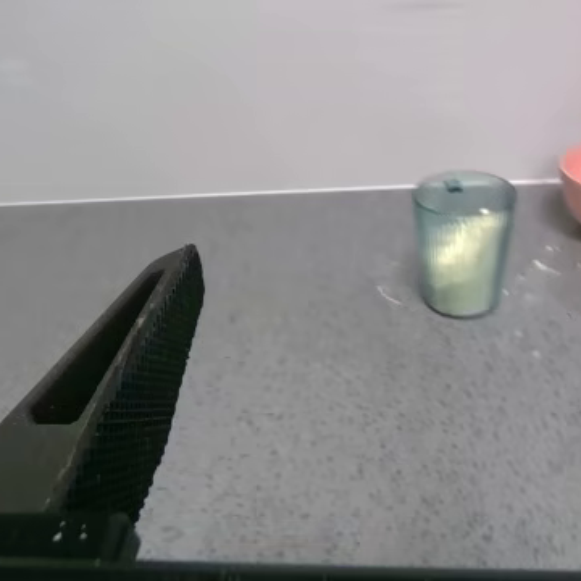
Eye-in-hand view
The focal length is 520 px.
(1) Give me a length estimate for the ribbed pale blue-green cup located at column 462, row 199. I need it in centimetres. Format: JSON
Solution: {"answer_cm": 13.2}
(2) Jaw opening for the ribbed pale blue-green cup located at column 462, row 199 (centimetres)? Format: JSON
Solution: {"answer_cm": 7.3}
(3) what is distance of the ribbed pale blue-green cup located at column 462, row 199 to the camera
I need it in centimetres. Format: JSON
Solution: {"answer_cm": 47.8}
